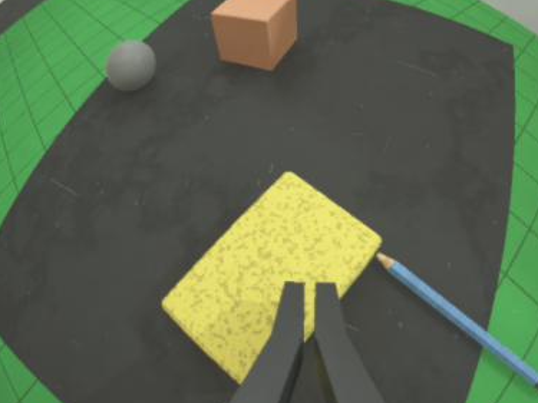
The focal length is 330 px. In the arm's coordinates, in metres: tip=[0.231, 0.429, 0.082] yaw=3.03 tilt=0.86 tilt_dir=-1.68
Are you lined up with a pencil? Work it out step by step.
Pencil: pixel (465, 324)
Spot straight below the gripper: (309, 301)
Error right in the picture ≈ 0.078 m
Error up in the picture ≈ -0.009 m
Picture right, in the arm's axes = (cos(yaw), sin(yaw)) = (cos(3.03), sin(3.03)) = (-0.994, 0.111)
Picture up, in the arm's axes = (-sin(yaw), cos(yaw)) = (-0.111, -0.994)
Move = error right * picture right + error up * picture up = 0.078 * (-0.994, 0.111) + (-0.009) * (-0.111, -0.994) = (-0.077, 0.018) m
New position = tip + move = (0.231, 0.429) + (-0.077, 0.018) = (0.154, 0.447) m
Length of the move = sqrt((-0.077)^2 + 0.018^2) = 0.079 m
Lined up (within 0.02 m)? 0.079 >= 0.02, so no
